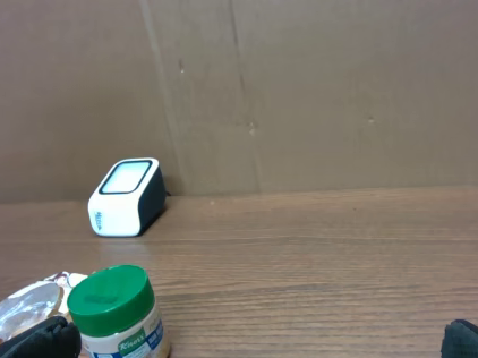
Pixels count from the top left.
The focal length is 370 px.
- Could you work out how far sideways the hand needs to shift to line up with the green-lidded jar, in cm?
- Just about 12.5 cm to the left.
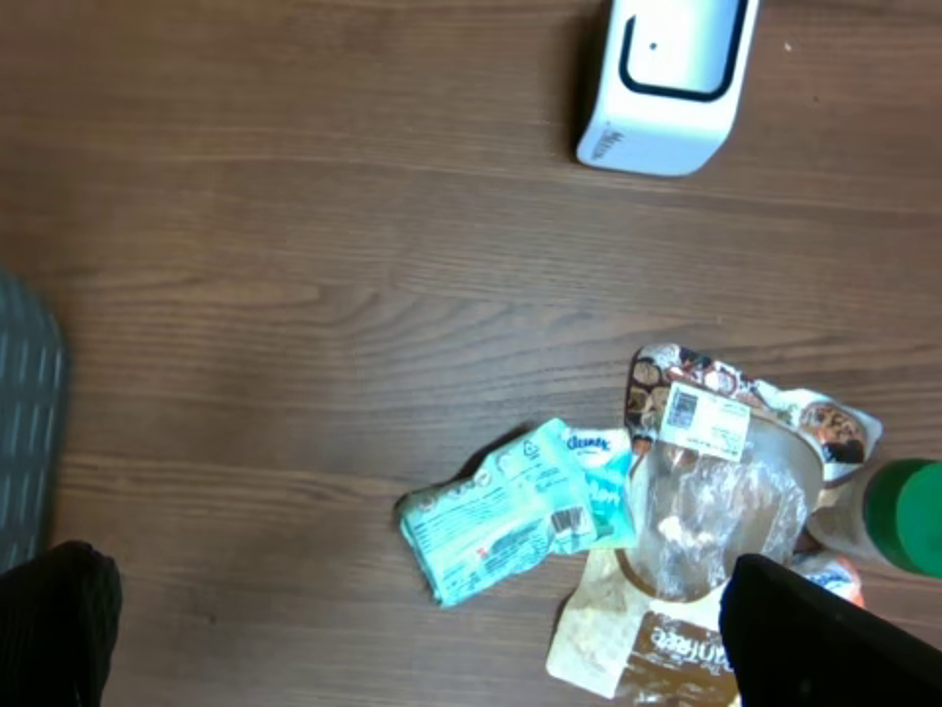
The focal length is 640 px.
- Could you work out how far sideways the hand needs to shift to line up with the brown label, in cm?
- Just about 15.9 cm to the right.
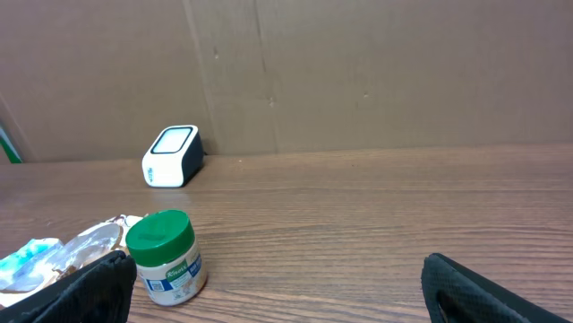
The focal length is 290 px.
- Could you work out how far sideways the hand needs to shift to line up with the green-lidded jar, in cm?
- Just about 12.6 cm to the left.
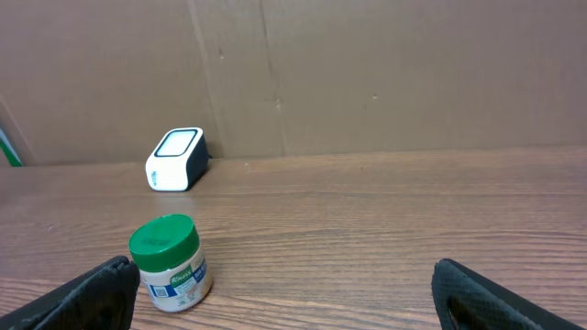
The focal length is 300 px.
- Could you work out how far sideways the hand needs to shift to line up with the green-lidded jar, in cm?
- Just about 12.6 cm to the left.
